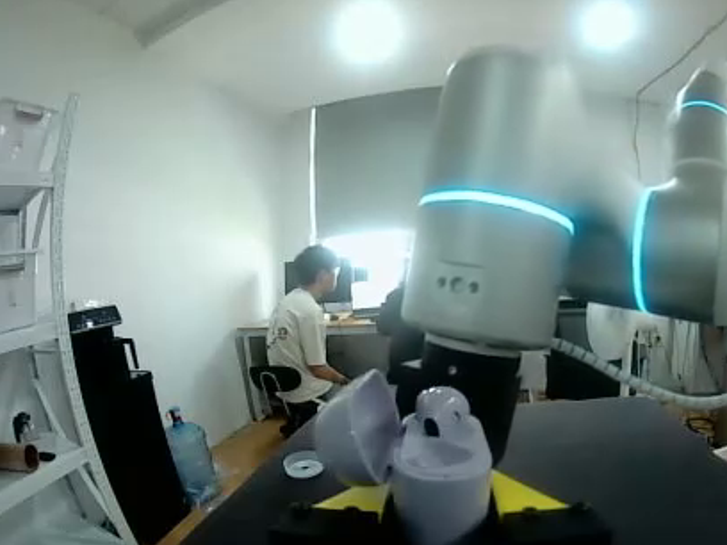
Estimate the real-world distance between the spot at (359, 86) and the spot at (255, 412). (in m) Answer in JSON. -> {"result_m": 2.55}
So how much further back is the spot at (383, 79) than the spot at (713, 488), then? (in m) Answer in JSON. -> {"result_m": 2.39}
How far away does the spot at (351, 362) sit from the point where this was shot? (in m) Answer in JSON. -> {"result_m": 2.49}
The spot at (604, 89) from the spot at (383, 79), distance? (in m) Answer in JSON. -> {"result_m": 1.77}
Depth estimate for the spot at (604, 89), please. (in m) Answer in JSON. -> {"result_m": 2.35}
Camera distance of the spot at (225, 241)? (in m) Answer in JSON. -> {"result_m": 2.47}
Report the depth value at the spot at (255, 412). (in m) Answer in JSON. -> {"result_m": 2.53}
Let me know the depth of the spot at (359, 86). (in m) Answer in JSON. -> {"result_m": 2.71}
